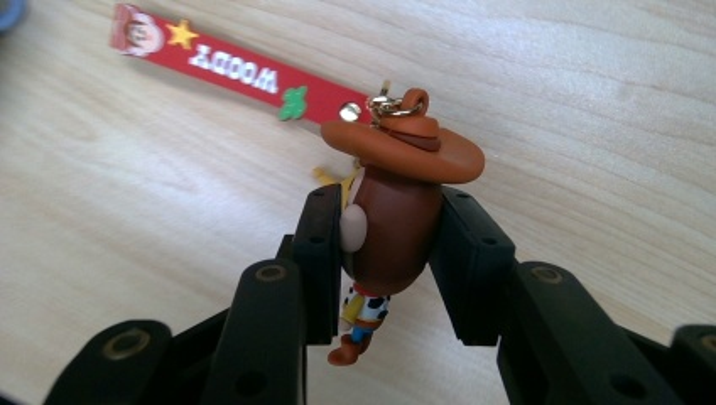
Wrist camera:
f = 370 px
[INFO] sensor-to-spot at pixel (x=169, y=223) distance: 15.7 centimetres
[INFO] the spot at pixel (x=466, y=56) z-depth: 14.0 centimetres
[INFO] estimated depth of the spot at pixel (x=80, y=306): 16.6 centimetres
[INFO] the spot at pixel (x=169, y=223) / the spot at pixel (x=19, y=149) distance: 7.4 centimetres
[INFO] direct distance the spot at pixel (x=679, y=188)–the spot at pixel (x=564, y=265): 5.1 centimetres
